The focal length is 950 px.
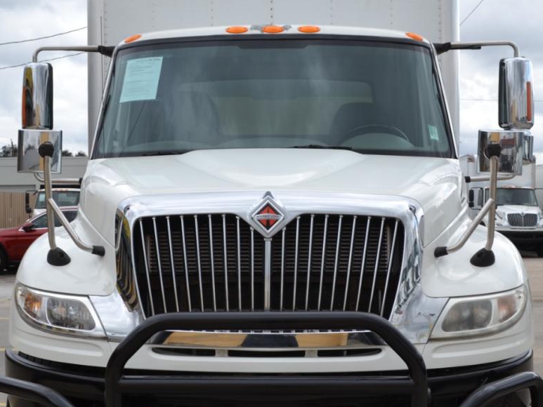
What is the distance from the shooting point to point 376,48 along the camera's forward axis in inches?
198

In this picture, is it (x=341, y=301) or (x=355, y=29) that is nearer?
(x=341, y=301)

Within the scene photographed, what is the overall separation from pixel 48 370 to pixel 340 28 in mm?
2522

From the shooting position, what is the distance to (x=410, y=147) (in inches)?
187

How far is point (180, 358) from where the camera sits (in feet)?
11.3

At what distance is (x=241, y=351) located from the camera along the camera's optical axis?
11.3 ft

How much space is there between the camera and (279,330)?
134 inches

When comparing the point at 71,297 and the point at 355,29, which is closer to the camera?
the point at 71,297

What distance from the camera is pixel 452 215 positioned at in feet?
13.8

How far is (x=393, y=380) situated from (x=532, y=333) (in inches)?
31.1

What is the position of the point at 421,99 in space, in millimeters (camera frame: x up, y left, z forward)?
(537, -772, 4946)

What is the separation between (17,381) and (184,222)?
0.87 meters

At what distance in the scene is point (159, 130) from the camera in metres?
4.81

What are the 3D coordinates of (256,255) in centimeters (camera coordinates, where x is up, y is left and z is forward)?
(-20, 6, 360)

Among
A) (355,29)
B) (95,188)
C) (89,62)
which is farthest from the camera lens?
(89,62)

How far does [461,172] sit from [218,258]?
159 cm

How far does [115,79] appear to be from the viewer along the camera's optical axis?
513cm

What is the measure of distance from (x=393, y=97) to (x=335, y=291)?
160cm

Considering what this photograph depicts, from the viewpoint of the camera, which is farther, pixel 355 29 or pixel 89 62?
pixel 89 62

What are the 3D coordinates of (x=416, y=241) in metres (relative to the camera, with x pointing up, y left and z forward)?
(-0.14, -0.56, 3.67)

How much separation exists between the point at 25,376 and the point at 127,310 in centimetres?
49

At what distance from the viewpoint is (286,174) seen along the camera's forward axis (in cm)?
411

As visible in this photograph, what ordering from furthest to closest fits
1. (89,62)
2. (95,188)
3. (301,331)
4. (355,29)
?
(89,62)
(355,29)
(95,188)
(301,331)
